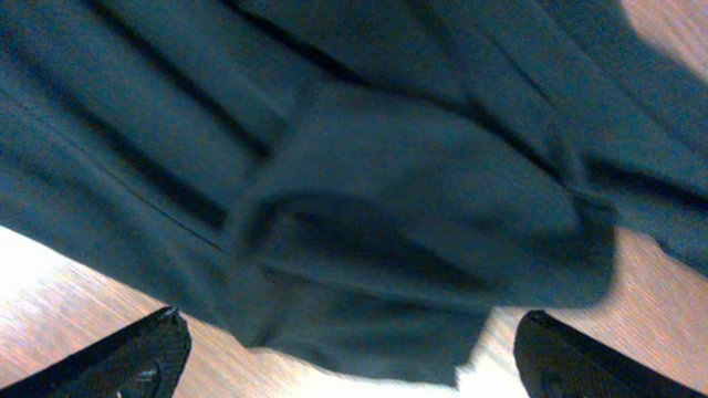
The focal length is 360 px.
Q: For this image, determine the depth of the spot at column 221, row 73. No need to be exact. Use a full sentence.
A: In this image, the depth of the spot at column 221, row 73 is roughly 19 centimetres.
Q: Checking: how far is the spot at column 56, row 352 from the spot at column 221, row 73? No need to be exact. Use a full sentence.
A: Taking depth into account, the spot at column 56, row 352 and the spot at column 221, row 73 are 18 centimetres apart.
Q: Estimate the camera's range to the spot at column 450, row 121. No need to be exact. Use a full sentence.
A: The range from the camera to the spot at column 450, row 121 is 18 centimetres.
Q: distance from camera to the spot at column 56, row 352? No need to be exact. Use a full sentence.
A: In this image, the depth of the spot at column 56, row 352 is roughly 20 centimetres.
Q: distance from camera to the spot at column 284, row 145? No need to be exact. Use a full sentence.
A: In this image, the depth of the spot at column 284, row 145 is roughly 19 centimetres.
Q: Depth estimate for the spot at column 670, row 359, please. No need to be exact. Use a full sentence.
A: The camera is separated from the spot at column 670, row 359 by 20 centimetres.
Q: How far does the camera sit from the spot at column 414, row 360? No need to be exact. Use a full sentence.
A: Seen from the camera, the spot at column 414, row 360 lies at a depth of 20 centimetres.
